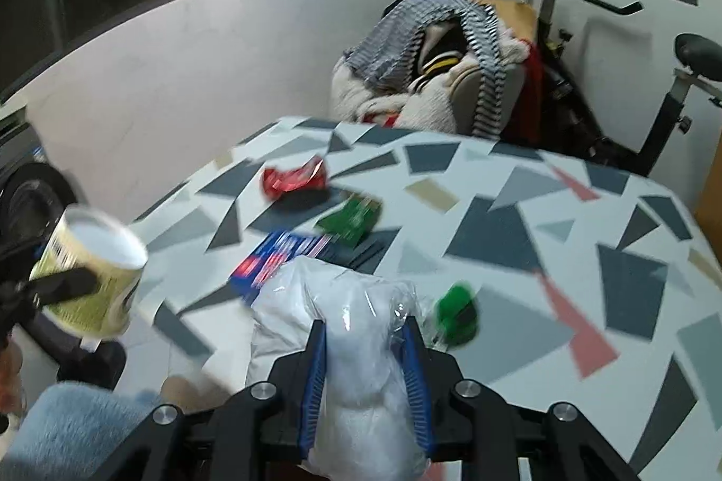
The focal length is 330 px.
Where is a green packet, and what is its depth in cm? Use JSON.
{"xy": [350, 223], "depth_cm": 38.3}
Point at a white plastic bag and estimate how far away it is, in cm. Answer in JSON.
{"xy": [367, 451], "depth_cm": 10.0}
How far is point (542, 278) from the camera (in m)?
0.309
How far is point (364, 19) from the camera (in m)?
1.040
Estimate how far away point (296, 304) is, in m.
0.135
